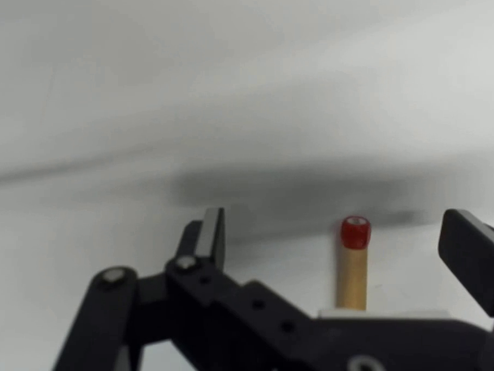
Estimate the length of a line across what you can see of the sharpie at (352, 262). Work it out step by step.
Actual size ≈ 1.3 cm
Endpoints: (338, 261), (366, 263)
Apparent size = √((366 - 338)² + (263 - 261)²) = 28 px
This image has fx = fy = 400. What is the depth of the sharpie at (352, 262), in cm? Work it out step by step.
Depth = focal length × actual size / apparent size = 400 × 1.3 / 28 = 18.6 cm
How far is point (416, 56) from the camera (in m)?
0.163
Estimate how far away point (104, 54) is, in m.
0.167
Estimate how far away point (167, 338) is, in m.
0.114
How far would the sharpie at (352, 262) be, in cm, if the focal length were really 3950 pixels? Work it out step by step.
Depth = focal length × actual size / apparent size = 3950 × 1.3 / 28 = 183.4 cm
